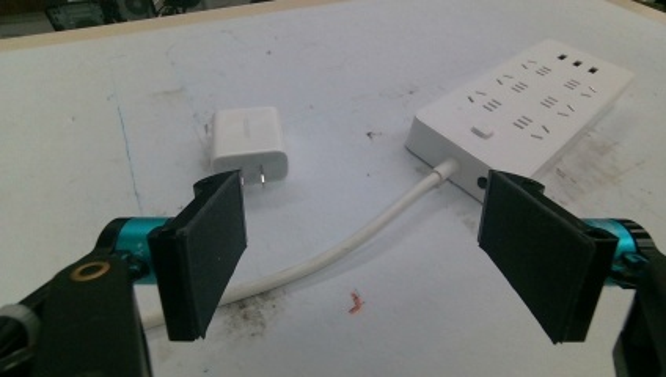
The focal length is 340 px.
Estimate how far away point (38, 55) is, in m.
0.32
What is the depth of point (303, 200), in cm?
21.6
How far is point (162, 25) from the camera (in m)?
0.38
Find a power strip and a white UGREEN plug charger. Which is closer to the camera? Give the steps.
Power strip: pixel (504, 124), depth: about 23.5 cm
White UGREEN plug charger: pixel (248, 142), depth: about 20.9 cm
Depths: 20.9 < 23.5
Answer: white UGREEN plug charger
